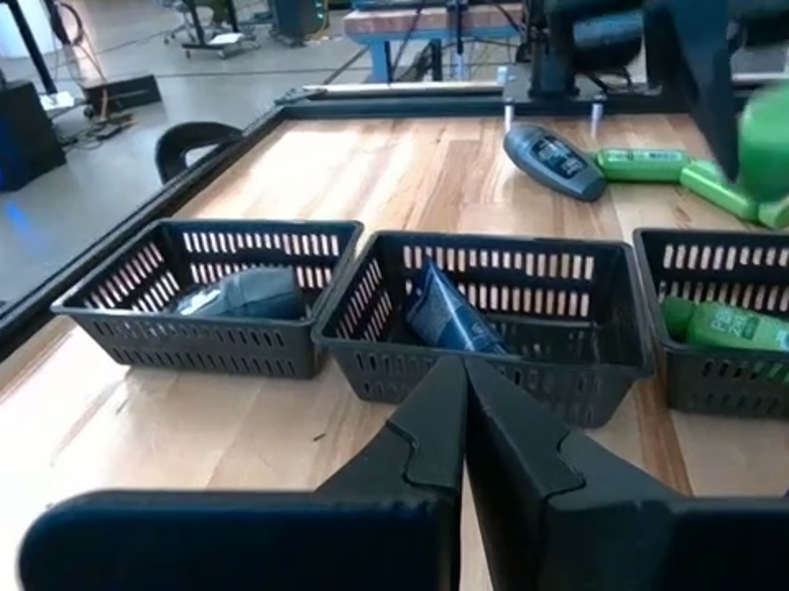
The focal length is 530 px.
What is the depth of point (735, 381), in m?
0.247
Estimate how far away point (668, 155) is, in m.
0.489
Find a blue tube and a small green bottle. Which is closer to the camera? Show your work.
Blue tube: at (447, 322), depth ~ 30.4 cm
Small green bottle: at (630, 164), depth ~ 49.3 cm
Compare the depths: 30.4 < 49.3
Closer to the camera: blue tube
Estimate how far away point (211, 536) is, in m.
0.035
